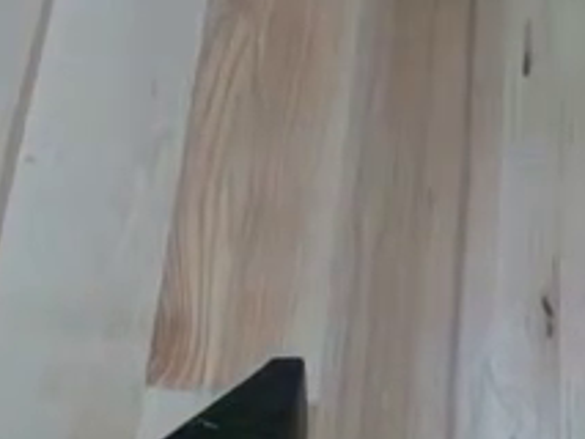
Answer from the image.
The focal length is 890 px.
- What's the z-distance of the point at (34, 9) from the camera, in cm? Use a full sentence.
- In camera coordinates, the point at (34, 9) has a depth of 26.4cm.
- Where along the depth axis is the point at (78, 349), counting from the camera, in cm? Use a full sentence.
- The point at (78, 349) lies at roughly 23.2cm from the camera.
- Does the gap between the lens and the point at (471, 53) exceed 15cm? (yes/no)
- yes
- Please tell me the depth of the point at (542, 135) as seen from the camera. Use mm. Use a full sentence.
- In camera coordinates, the point at (542, 135) has a depth of 249mm.
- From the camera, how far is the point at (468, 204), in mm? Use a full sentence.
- The range from the camera to the point at (468, 204) is 243mm.
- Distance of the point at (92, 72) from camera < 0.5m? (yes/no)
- yes
